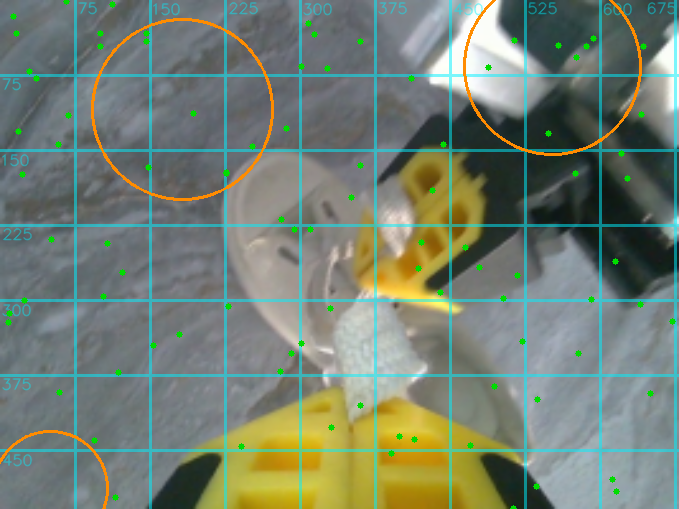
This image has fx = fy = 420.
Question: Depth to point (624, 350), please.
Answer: 314mm

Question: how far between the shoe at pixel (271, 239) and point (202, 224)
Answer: 79mm

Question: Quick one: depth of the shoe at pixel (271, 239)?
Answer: 258mm

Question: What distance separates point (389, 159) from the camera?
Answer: 331mm

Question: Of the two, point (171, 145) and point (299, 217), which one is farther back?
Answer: point (171, 145)

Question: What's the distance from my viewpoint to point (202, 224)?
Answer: 308mm

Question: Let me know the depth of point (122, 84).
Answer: 327mm

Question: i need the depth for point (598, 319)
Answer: 317mm

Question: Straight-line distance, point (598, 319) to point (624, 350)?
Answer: 29mm

